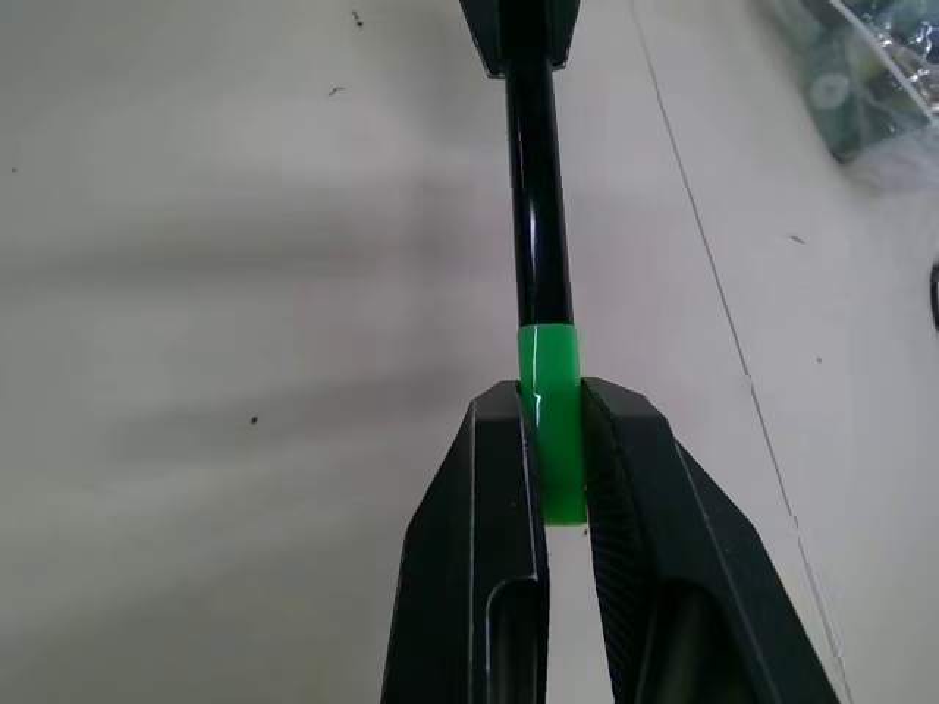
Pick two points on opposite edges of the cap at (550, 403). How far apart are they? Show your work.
Physical size ≈ 3.3 cm
Edge pixels: (547, 324), (556, 524)
Apparent size = √((556 - 547)² + (524 - 324)²) = 200 px
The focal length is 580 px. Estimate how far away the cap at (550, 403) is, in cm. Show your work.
Depth = focal length × physical size / apparent size = 580 × 3.3 / 200 = 9.6 cm
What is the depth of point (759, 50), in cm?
36.1
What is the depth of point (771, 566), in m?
0.06
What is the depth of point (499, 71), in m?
0.12
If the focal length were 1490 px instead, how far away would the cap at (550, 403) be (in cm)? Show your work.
Depth = focal length × physical size / apparent size = 1490 × 3.3 / 200 = 24.6 cm
